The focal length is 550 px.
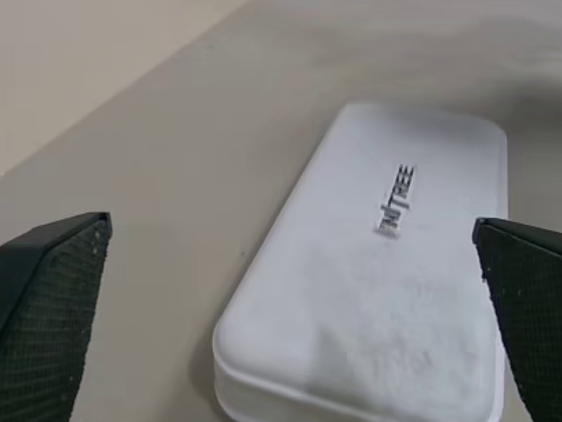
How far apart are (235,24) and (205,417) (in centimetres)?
39.1

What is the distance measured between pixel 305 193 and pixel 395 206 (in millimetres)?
37

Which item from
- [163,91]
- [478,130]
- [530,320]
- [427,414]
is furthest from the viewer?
[163,91]

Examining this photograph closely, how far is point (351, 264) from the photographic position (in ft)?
0.628

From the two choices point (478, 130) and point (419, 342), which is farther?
point (478, 130)

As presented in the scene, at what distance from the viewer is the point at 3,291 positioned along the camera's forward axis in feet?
0.215

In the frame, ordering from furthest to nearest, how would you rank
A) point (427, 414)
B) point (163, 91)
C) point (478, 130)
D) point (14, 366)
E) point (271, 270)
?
1. point (163, 91)
2. point (478, 130)
3. point (271, 270)
4. point (427, 414)
5. point (14, 366)

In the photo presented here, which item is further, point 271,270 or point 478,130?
point 478,130

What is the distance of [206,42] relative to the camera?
450 millimetres

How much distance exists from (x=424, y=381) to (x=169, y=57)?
0.347 metres

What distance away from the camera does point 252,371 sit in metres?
0.157

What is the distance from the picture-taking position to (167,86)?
0.382 m

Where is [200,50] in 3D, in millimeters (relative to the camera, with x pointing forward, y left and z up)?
(437, 65, 130)

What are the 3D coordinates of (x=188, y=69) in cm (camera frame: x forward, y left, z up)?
(40.7, 7.0, 10.7)

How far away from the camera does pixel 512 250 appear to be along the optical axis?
92mm

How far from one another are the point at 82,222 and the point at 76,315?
1.6 cm

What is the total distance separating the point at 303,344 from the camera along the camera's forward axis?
162 mm

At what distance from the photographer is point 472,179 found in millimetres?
241

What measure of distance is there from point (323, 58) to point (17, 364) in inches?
15.38

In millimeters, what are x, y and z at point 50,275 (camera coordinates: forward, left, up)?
(73, 31, -9)

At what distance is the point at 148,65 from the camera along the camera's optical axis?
1.348ft

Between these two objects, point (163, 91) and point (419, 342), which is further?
point (163, 91)
